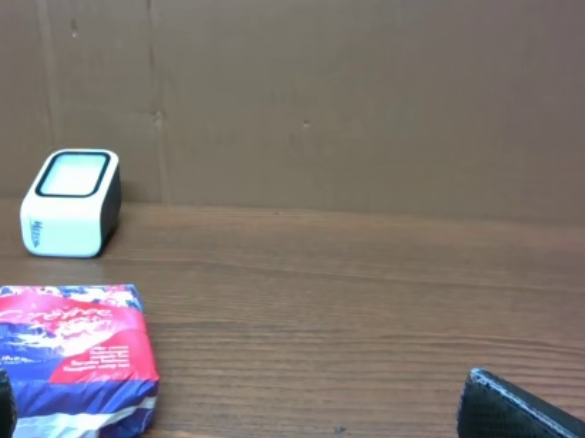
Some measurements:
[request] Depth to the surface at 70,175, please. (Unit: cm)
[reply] around 50.4 cm
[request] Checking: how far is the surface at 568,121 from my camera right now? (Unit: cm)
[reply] around 60.2 cm
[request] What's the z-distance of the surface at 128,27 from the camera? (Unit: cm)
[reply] around 55.1 cm
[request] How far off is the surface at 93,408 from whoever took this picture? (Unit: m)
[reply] around 0.254 m
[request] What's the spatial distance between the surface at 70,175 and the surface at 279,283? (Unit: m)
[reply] around 0.270 m
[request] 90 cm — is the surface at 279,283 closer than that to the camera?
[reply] yes
